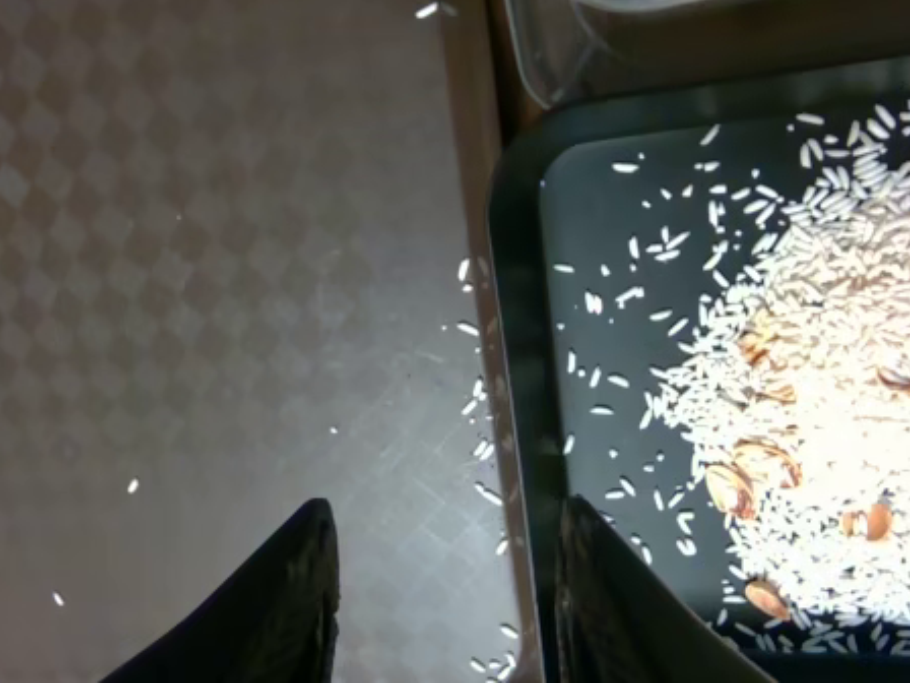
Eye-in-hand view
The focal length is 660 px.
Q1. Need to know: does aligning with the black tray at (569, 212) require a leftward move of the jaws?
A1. No

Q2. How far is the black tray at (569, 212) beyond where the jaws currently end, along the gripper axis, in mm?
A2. 111 mm

